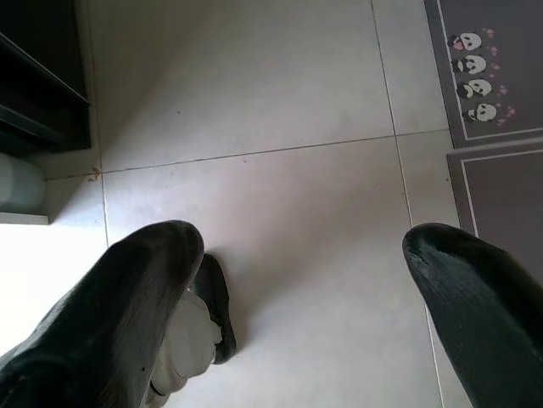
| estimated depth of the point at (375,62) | 69.0 centimetres |
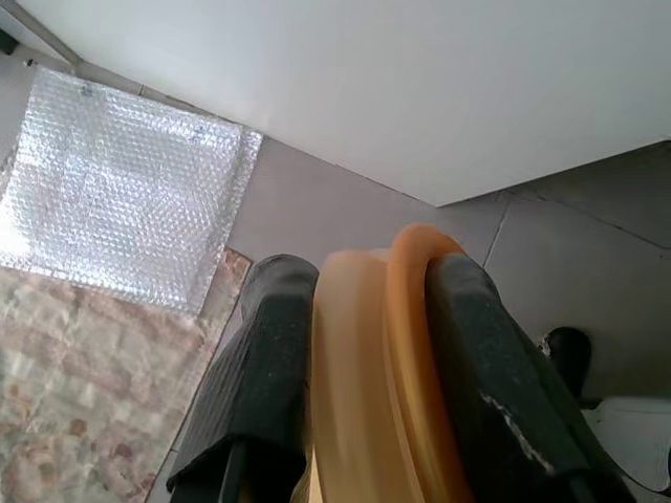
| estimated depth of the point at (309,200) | 63.2 centimetres |
